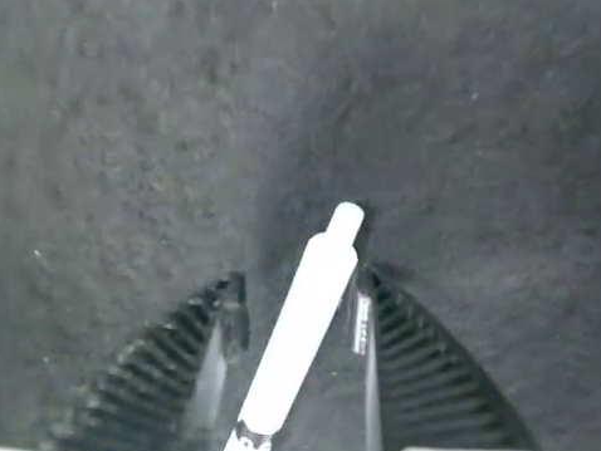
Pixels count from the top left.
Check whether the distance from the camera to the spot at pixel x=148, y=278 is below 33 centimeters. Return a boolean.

True

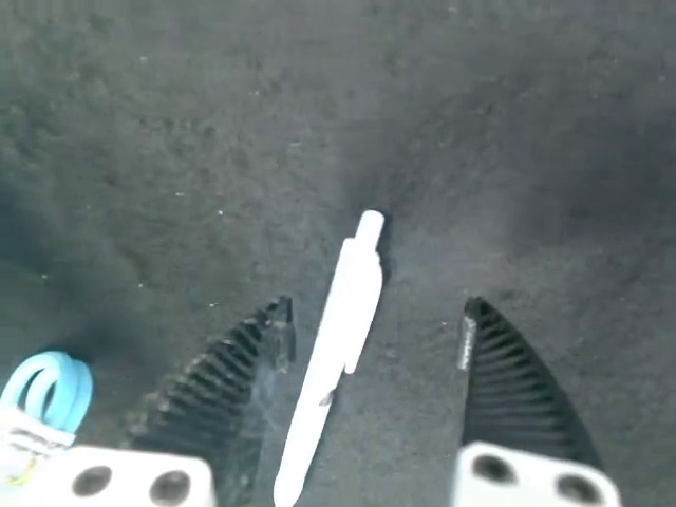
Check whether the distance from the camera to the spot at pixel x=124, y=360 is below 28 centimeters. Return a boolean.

True

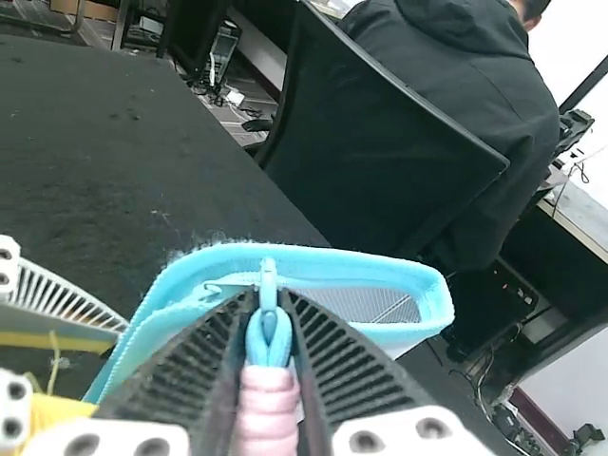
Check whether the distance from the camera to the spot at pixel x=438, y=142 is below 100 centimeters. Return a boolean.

True

